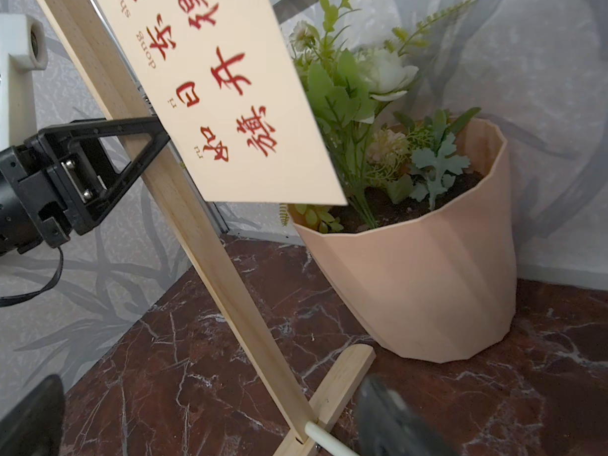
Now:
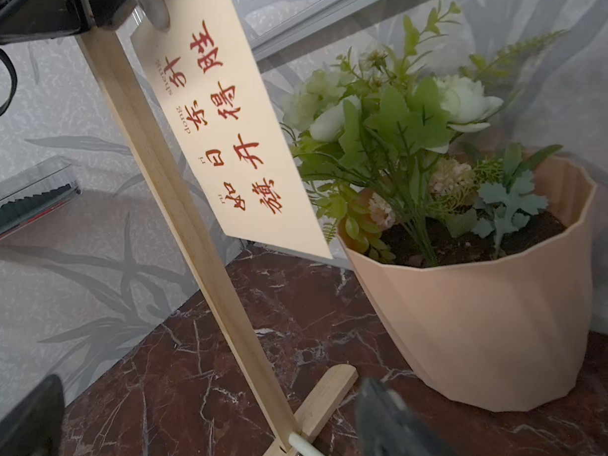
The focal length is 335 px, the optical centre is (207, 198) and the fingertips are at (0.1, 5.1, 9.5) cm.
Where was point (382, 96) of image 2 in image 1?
[308, 73]
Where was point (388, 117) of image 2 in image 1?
[316, 93]
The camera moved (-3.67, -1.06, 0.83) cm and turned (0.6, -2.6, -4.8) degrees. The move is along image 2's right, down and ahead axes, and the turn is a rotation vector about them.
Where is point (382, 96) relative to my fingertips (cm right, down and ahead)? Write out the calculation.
Match in image 1: (308, 73)
Lens distortion: small
Without the rotation = (308, 73) rotated by (-0.6, 2.6, 4.8) degrees = (335, 85)
Disparity in x = 335 - 382 = -47 px
Pixels from centre = 335 - 207 = 128 px
Depth = (focal length * move right - pixels from centre * move ahead) / disparity = (335 * (-3.67) - 128 * 0.83) / (-47) = (-1229.45 - 106.24) / (-47) = -1335.69 / (-47) = 28.4 cm
Right of the camera ~ 14.8 cm
Down from the camera ~ -8.1 cm
Offset = (right, down, depth) - fingertips = (14.8, -8.1, 28.4) - (0.1, 5.1, 9.5) = (14.7, -13.2, 18.9) cm
Would closing now pinch that exact spot? no
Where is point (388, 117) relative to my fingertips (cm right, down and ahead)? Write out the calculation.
Match in image 1: (316, 93)
Lens distortion: small
Without the rotation = (316, 93) rotated by (-0.6, 2.6, 4.8) degrees = (341, 105)
Disparity in x = 341 - 388 = -47 px
Pixels from centre = 341 - 207 = 134 px
Depth = (focal length * move right - pixels from centre * move ahead) / disparity = (335 * (-3.67) - 134 * 0.83) / (-47) = (-1229.45 - 111.22) / (-47) = -1340.67 / (-47) = 28.5 cm
Right of the camera ~ 15.4 cm
Down from the camera ~ -6.4 cm
Offset = (right, down, depth) - fingertips = (15.4, -6.4, 28.5) - (0.1, 5.1, 9.5) = (15.3, -11.5, 19.0) cm
Would closing now pinch that exact spot? no
